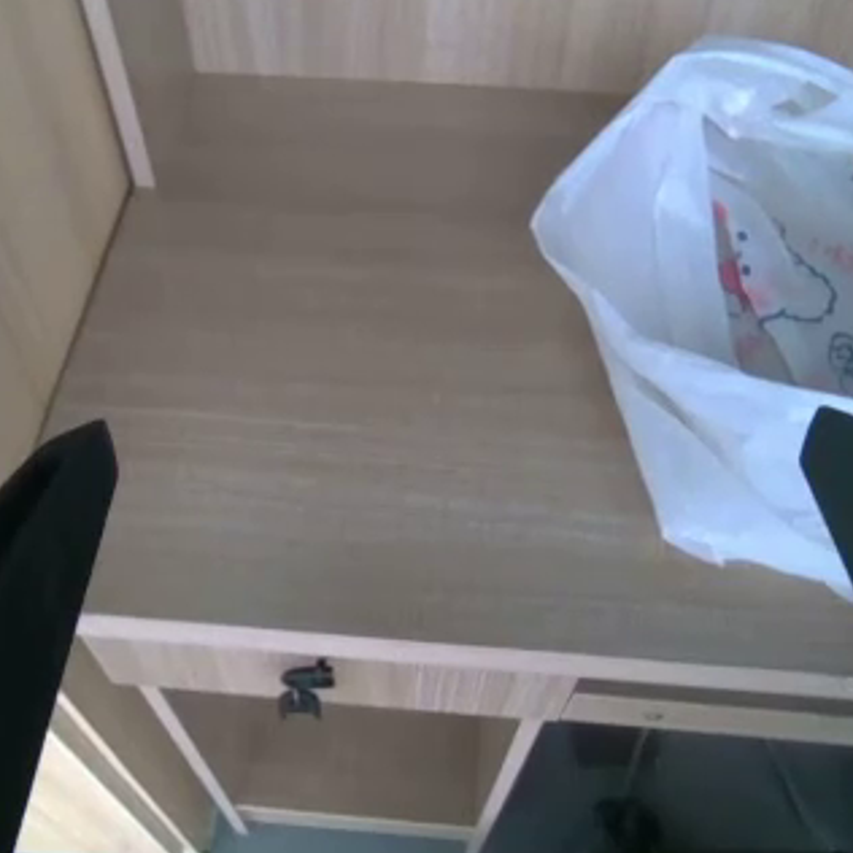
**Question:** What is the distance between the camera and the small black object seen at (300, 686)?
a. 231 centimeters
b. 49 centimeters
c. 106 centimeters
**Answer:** b

